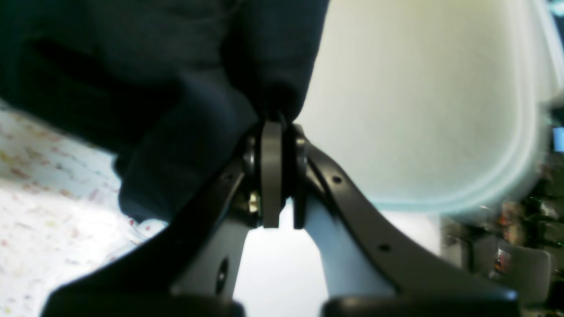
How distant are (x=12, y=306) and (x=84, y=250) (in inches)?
3.82

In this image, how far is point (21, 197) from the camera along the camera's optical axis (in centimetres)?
32.8

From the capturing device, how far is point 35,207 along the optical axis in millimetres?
336

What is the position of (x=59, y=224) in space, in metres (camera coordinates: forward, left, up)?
(0.349, 0.324, -0.096)

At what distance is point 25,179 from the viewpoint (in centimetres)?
33.2

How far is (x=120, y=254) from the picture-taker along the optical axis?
15.35 inches

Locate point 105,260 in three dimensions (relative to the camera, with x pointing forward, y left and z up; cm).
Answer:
(37.8, 27.8, -16.0)

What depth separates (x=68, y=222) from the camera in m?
0.355

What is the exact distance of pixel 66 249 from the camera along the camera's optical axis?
352 millimetres

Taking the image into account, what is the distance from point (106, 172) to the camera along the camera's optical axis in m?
0.387

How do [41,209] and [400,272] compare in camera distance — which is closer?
[400,272]

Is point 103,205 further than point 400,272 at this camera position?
Yes

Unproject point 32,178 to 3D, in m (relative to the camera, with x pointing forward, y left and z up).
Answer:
(0.335, 0.350, -0.028)

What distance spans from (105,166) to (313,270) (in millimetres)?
523

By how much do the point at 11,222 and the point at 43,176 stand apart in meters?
0.068

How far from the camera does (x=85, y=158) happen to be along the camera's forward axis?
1.222 feet

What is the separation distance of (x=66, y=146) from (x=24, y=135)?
48mm

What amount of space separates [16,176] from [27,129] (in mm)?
66

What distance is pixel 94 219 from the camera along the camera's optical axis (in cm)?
37.4

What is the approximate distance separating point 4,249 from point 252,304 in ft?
1.371
